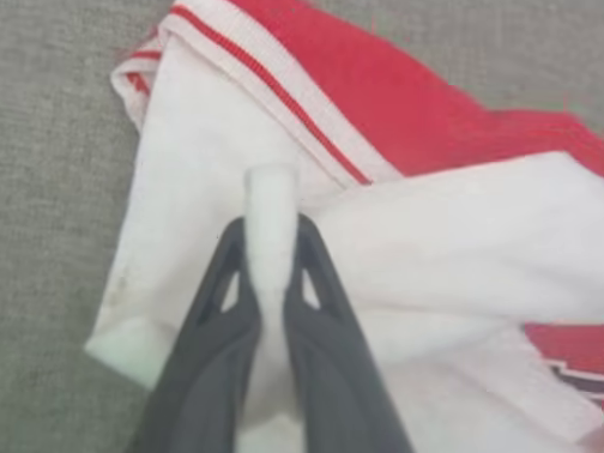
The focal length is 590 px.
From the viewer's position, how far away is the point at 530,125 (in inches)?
7.96

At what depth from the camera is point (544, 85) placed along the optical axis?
0.218 meters

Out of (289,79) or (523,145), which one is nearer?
(289,79)

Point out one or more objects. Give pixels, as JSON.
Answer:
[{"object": "garment", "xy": [487, 258]}]

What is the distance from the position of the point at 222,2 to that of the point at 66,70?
0.045 meters

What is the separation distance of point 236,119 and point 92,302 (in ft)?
0.194

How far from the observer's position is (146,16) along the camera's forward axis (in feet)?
0.533

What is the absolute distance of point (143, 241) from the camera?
0.465ft

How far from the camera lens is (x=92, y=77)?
0.505 ft

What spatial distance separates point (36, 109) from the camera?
147mm

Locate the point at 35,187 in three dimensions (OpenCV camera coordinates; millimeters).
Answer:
(-67, -10, 144)

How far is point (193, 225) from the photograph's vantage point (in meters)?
0.143

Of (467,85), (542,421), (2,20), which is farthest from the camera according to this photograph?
(467,85)

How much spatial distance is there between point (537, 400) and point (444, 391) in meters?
0.032

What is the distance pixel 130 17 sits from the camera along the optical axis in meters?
0.161

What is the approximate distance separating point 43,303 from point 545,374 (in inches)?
5.57

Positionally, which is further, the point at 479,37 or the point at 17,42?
the point at 479,37

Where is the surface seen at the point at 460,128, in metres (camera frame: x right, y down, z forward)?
(0.051, -0.032, 0.188)
